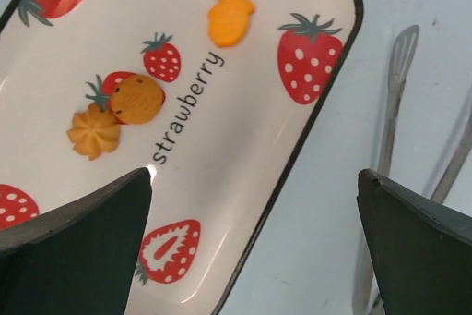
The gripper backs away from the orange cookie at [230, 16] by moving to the right.
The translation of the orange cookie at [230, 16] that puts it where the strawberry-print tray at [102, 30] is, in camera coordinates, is 0.110 metres to the left, 0.014 metres down and 0.004 metres back.
